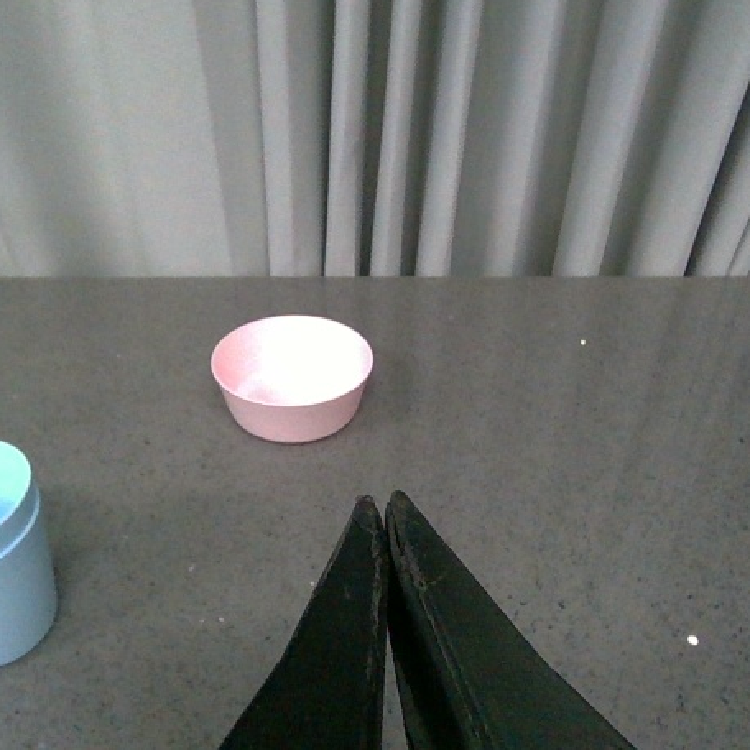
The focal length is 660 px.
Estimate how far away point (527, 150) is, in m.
0.637
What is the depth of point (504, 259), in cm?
71.2
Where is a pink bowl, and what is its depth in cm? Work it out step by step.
Location: (291, 374)
Opposite edges: (216, 379), (365, 379)
Size in pixels = 365 - 216 = 149 px
True size: about 11.2 cm
Distance from the camera = focal length * true size / size in pixels = 660 * 11.2 / 149 = 49.6 cm
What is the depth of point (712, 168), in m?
0.628
